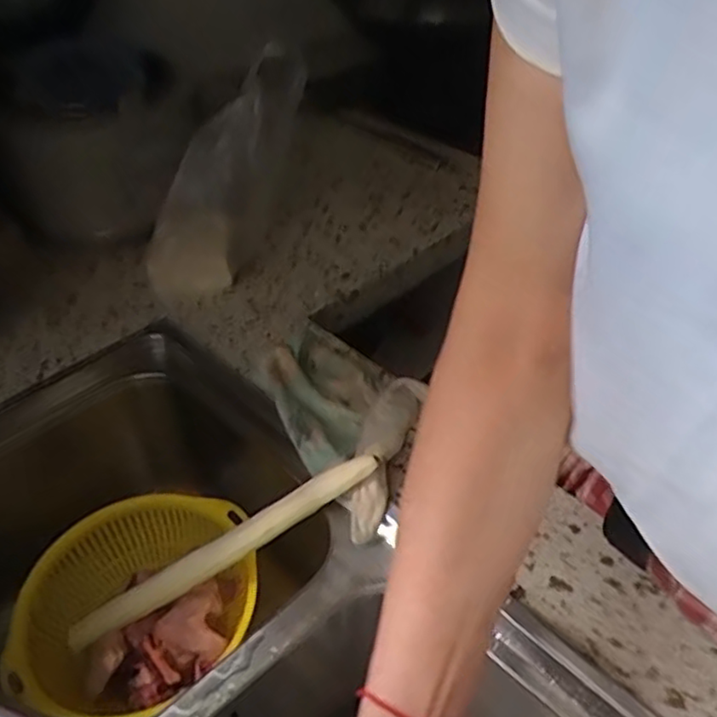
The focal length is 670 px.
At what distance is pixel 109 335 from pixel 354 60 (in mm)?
744

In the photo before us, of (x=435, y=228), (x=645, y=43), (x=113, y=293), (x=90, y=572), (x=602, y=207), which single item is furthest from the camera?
(x=435, y=228)

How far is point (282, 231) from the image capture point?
85.4 cm

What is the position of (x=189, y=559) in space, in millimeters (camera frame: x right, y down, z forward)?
(-146, 173, 579)

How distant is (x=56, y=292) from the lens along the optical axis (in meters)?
0.735

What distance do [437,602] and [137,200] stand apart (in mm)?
634

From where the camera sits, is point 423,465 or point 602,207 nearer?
point 602,207

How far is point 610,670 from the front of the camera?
43.6 centimetres

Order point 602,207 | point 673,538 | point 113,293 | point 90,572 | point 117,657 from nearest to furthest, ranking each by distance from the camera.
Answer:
point 602,207
point 673,538
point 117,657
point 90,572
point 113,293

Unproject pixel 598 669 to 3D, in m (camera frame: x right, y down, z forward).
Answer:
(0.156, 0.202, 0.437)

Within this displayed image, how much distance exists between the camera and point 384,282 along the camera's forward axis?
30.90 inches

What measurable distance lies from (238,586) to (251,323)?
26.3 centimetres

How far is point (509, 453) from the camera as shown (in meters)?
0.345

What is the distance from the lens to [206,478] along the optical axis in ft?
2.476

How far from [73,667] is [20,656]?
0.068 metres

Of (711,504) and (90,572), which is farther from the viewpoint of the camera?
(90,572)

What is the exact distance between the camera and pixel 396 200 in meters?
0.904

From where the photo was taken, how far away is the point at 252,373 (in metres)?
0.654

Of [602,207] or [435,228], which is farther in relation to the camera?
[435,228]

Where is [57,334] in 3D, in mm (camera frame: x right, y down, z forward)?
(-316, -25, 705)

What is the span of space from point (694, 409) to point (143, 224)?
723 millimetres

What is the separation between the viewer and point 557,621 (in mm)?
462

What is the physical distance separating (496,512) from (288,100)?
537 millimetres
